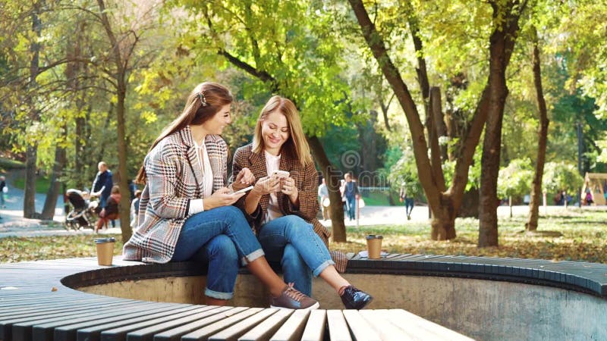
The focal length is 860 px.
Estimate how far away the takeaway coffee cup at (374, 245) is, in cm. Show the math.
Edge pixels: (374, 234), (374, 259)
Real span ~ 18.2 cm
Span in pixels = 259 - 234 = 25 px
Depth = focal length * real span / span in pixels = 860 * 18.2 / 25 = 626.1 cm
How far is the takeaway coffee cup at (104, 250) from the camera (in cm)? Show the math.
Edge pixels: (105, 237), (105, 266)
Real span ~ 19.4 cm
Span in pixels = 266 - 237 = 29 px
Depth = focal length * real span / span in pixels = 860 * 19.4 / 29 = 575.3 cm
